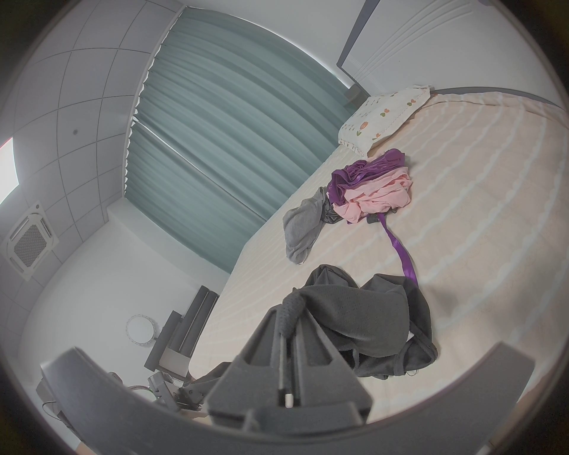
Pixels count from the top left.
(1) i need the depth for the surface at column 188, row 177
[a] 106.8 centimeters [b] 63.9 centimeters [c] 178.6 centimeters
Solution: c
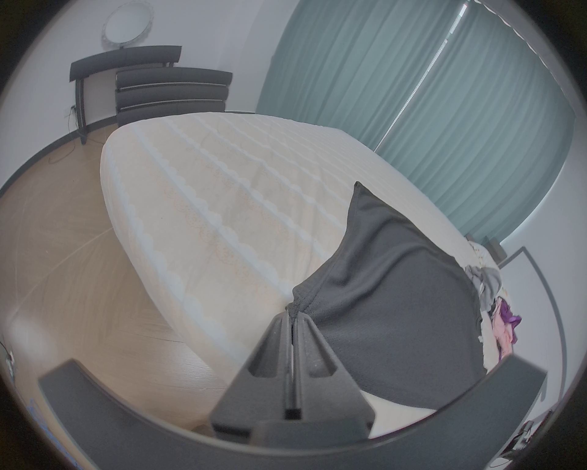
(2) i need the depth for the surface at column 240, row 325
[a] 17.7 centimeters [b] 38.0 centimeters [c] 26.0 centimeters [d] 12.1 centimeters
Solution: d
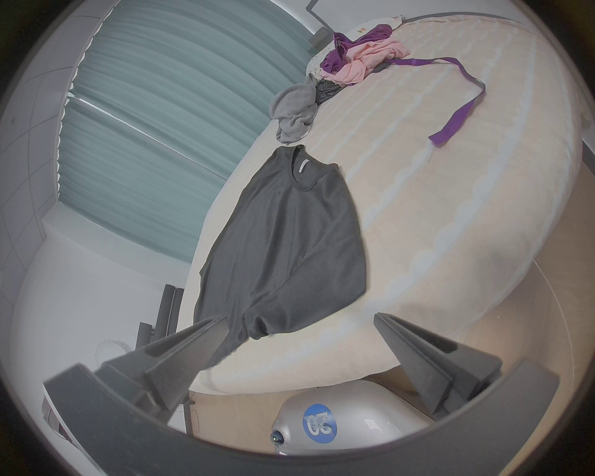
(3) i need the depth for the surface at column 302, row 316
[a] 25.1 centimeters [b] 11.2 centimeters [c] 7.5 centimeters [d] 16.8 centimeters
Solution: d
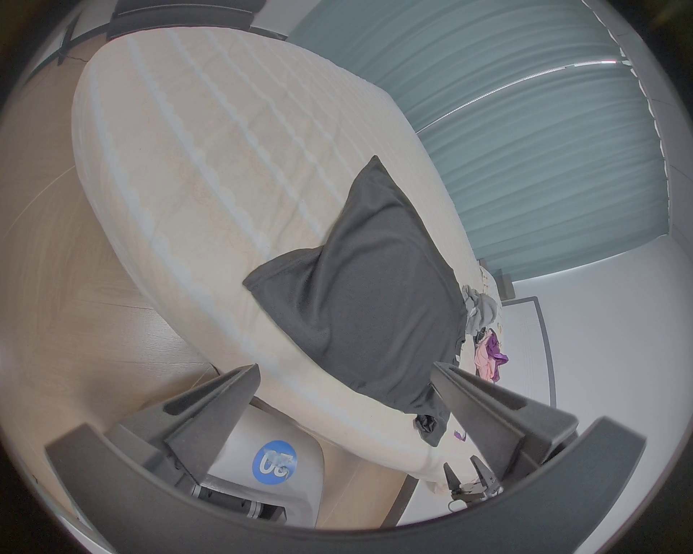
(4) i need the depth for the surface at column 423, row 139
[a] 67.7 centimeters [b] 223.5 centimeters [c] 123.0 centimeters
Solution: c
